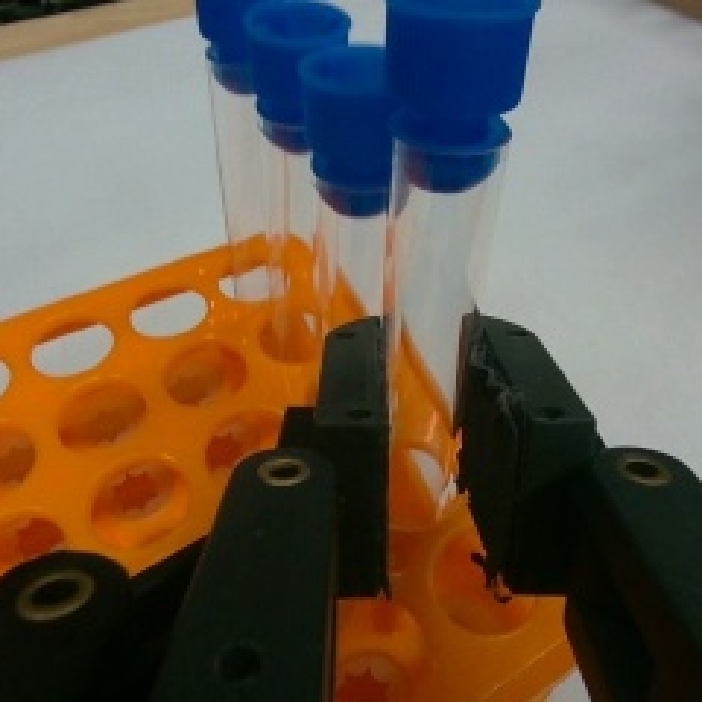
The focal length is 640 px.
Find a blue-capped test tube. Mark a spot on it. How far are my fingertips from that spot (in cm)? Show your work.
Where the fingertips would meet: at (419, 394), depth ≈ 11.4 cm
Blue-capped test tube: at (349, 103), depth ≈ 6.9 cm
Ahead = object depth − fingertip depth = 6.9 − 11.4 = -4.5 cm
Right of the fingertips ≈ -1.1 cm
Down from the fingertips ≈ -3.4 cm
Total distance = √(ahead² + right² + down²) = √((-4.5)² + (-1.1)² + (-3.4)²) = 5.7 cm
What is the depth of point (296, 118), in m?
0.086
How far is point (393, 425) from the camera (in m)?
0.089
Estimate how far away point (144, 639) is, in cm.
6.4
